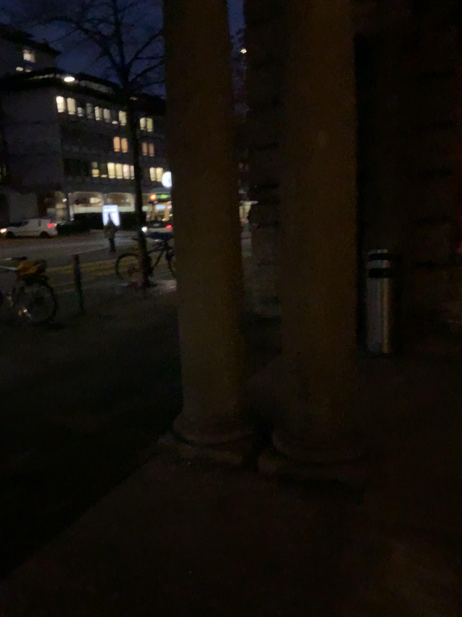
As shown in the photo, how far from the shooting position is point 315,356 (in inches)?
108

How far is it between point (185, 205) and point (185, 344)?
0.83 m

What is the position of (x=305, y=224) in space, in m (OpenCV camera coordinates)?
(0.39, -0.40, 2.67)

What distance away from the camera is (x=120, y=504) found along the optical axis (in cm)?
268

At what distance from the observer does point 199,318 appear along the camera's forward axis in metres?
3.02

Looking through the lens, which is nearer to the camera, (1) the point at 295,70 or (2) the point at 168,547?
(2) the point at 168,547

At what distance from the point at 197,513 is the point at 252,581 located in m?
0.57

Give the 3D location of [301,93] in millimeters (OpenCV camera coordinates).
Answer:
(357, -1046, 2594)

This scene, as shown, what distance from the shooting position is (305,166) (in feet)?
8.61

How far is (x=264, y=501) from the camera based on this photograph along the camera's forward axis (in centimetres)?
263

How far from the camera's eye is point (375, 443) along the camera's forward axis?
10.4 feet

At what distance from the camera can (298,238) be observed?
8.91ft

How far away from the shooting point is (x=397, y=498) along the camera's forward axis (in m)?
2.57

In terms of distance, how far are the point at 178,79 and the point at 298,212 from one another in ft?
3.27

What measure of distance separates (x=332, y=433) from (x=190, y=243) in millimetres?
1330

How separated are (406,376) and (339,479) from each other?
5.89ft

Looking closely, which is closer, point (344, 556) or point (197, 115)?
point (344, 556)

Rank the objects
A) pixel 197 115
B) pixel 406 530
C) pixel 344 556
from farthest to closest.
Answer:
pixel 197 115, pixel 406 530, pixel 344 556

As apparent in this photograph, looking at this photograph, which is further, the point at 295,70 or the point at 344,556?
the point at 295,70

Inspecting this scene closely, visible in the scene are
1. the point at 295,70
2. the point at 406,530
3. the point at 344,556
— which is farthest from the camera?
the point at 295,70

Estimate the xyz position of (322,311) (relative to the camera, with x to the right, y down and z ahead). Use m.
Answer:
(0.48, 0.05, 2.68)

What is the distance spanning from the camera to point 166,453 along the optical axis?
315 cm

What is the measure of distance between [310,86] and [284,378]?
7.82 ft
